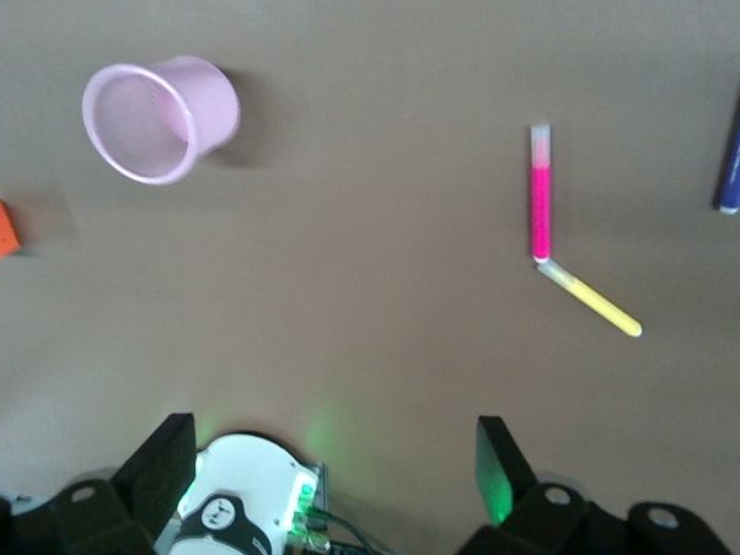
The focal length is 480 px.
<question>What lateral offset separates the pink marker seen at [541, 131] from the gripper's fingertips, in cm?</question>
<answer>16.0 cm right</answer>
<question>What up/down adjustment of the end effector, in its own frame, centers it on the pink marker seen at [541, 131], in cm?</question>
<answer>15.5 cm up</answer>
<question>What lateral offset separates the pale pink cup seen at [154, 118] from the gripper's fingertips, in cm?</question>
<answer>18.9 cm left</answer>
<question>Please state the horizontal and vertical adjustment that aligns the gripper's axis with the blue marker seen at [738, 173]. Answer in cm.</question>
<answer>32.0 cm right, 11.8 cm up</answer>
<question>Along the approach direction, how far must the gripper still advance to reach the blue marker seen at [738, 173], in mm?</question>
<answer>about 241 mm</answer>
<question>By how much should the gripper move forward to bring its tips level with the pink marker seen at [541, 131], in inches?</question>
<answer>about 10.2 in</answer>
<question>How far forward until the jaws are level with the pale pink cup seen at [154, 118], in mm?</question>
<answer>about 296 mm</answer>
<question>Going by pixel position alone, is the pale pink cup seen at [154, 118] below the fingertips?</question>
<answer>no</answer>
